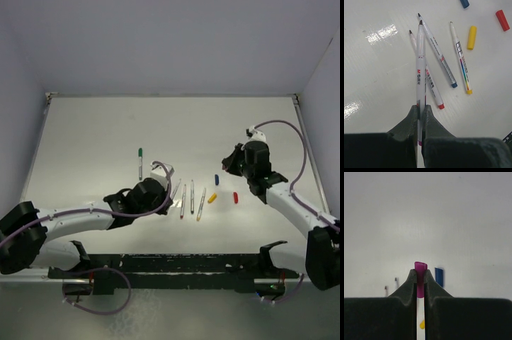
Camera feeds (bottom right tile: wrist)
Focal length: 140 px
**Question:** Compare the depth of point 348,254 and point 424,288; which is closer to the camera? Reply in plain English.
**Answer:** That's point 424,288.

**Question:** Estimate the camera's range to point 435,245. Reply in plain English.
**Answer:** 10.2 inches or so.

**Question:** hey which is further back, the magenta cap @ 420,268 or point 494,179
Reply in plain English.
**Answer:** Point 494,179 is deeper.

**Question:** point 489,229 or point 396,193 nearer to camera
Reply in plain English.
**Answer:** The nearer one is point 489,229.

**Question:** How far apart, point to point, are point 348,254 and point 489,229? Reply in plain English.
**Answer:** It comes to 13.0 inches.

